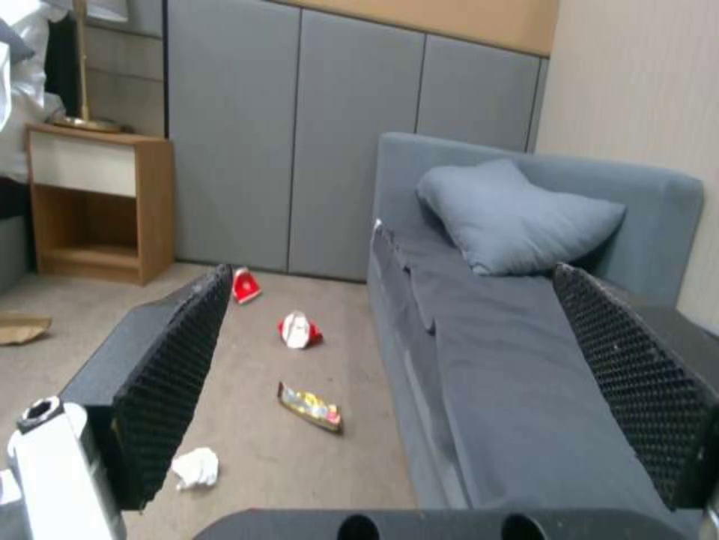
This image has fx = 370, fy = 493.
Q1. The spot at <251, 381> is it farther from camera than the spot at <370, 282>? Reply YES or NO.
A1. NO

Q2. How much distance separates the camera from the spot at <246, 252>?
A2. 1.88 meters

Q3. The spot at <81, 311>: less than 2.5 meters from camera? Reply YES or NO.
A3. YES

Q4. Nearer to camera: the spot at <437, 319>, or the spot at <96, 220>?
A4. The spot at <437, 319>

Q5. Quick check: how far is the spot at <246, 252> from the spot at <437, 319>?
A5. 1.37 meters

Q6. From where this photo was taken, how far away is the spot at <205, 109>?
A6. 1.69 meters

